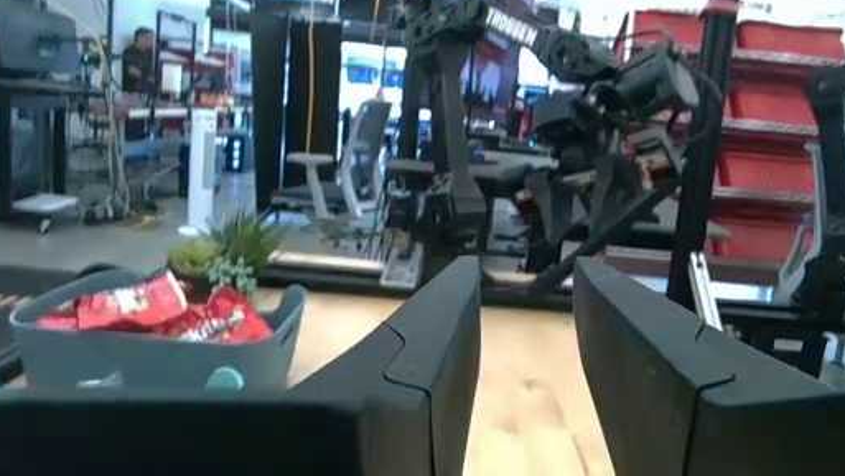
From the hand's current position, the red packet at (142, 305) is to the left.
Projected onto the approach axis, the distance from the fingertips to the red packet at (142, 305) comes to 10.4 in.
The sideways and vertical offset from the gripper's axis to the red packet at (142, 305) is 11.3 in left and 7.0 in down.
